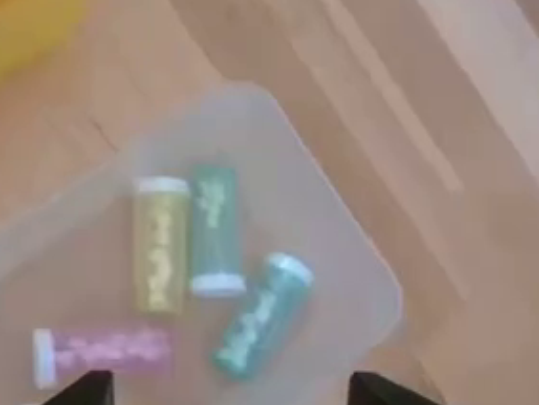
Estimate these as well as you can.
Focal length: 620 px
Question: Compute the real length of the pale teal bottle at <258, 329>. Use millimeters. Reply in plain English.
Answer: Taking its longest dimension, the pale teal bottle at <258, 329> measures about 67 millimeters.

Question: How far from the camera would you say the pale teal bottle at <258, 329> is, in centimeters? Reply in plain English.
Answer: Measured from the camera, the pale teal bottle at <258, 329> is 31.1 centimeters away.

